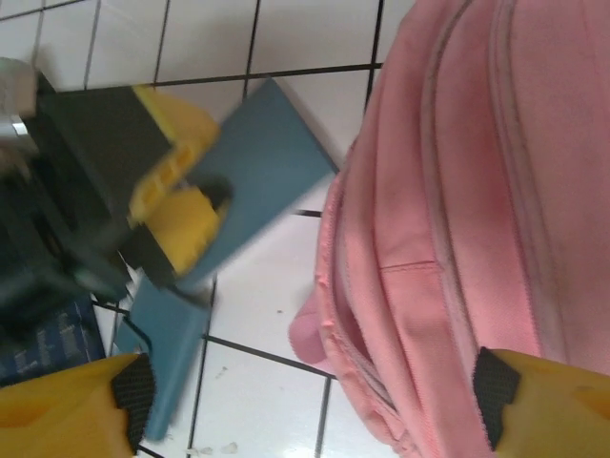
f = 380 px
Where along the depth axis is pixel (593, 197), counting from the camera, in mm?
Approx. 121 mm.
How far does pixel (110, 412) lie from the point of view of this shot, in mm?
Approx. 76 mm.
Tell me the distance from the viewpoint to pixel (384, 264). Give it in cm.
Approx. 16.0 cm.
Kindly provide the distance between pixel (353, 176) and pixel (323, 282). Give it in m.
Approx. 0.054 m.
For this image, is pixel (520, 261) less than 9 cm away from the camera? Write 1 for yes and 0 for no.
0
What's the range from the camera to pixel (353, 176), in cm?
Approx. 17.4 cm.
